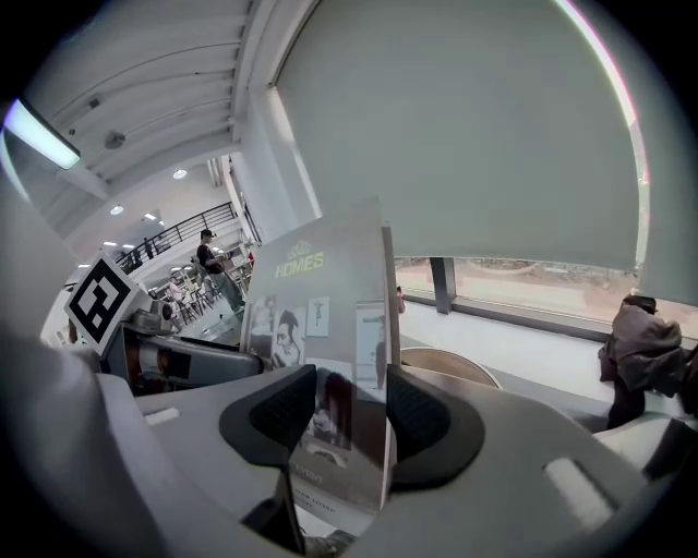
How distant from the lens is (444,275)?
75.8 cm

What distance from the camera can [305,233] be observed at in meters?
0.14

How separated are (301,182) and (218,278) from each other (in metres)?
2.23

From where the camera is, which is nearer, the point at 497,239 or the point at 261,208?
the point at 497,239

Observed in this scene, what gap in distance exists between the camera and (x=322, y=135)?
0.85m

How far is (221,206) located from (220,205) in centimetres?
5.2

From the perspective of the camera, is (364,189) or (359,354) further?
(364,189)

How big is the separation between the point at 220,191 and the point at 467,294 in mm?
6667

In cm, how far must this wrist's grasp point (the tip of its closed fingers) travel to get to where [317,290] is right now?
5.3

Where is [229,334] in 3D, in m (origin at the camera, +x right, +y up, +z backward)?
(-1.531, -0.659, -1.811)

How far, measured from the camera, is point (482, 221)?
484 mm

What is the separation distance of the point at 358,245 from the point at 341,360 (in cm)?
8.1

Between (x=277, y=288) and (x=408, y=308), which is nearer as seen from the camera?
(x=277, y=288)

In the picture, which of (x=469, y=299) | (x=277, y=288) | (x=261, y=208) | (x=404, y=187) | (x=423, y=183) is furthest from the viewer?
(x=261, y=208)

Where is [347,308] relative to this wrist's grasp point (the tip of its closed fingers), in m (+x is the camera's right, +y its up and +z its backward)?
(0.006, 0.035, -0.006)

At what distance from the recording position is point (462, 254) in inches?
23.72

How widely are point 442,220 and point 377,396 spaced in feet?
2.35

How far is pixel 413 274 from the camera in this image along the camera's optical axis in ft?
3.63

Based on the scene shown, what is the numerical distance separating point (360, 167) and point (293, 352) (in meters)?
0.96

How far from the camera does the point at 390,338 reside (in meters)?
0.11

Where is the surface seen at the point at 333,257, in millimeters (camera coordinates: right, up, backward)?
(-12, 19, -123)

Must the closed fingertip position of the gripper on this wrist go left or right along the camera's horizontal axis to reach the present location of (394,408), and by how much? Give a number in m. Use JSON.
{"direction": "right", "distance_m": 0.035}

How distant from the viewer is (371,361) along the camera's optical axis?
0.326 feet

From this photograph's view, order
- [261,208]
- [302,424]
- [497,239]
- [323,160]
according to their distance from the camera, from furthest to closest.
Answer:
[261,208], [323,160], [497,239], [302,424]

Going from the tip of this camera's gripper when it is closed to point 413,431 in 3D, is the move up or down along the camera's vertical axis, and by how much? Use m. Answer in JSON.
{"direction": "down", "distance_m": 0.025}

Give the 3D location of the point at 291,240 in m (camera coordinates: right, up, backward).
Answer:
(-0.052, 0.039, -0.144)

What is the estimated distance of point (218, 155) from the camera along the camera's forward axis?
157.0 cm
